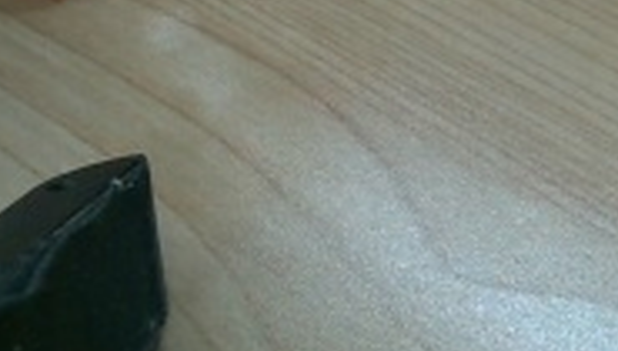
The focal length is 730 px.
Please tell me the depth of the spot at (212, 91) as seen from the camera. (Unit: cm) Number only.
11.6
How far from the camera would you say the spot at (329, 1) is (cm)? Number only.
12.0
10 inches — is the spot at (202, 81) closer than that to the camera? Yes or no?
yes
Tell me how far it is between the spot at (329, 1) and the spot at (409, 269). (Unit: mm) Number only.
47
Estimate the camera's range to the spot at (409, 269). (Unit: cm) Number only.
10.0
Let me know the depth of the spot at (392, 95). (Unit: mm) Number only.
111
